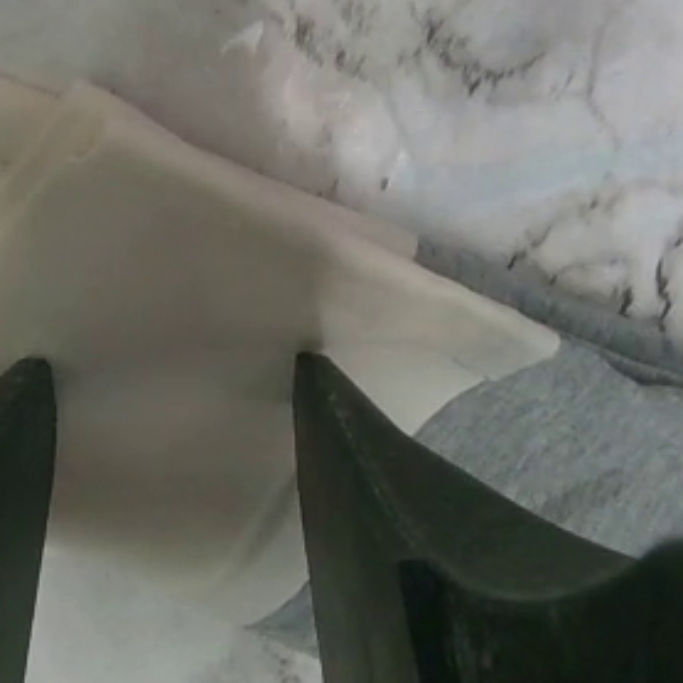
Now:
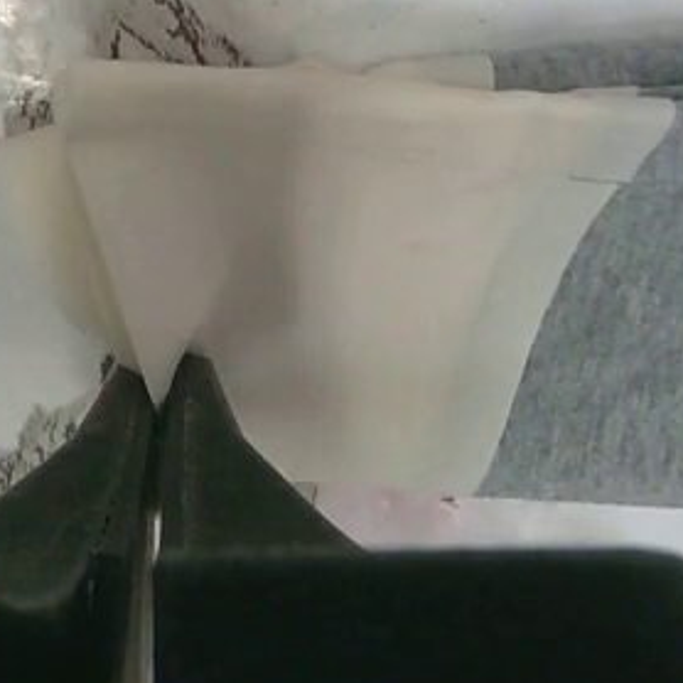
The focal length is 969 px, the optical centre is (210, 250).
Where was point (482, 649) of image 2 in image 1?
on the gripper
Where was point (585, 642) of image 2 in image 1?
on the gripper
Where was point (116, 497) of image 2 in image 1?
on the gripper
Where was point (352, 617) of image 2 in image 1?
on the gripper
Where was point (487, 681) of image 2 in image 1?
on the gripper
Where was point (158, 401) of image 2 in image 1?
on the gripper
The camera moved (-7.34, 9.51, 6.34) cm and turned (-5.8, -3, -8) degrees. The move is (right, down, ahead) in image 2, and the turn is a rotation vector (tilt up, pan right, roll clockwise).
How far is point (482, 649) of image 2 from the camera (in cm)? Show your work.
In image 1: it moves with the camera, so can't triangulate
Depth ≈ 3.1 cm
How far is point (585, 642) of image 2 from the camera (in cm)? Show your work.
In image 1: it moves with the camera, so can't triangulate
Depth ≈ 3.2 cm
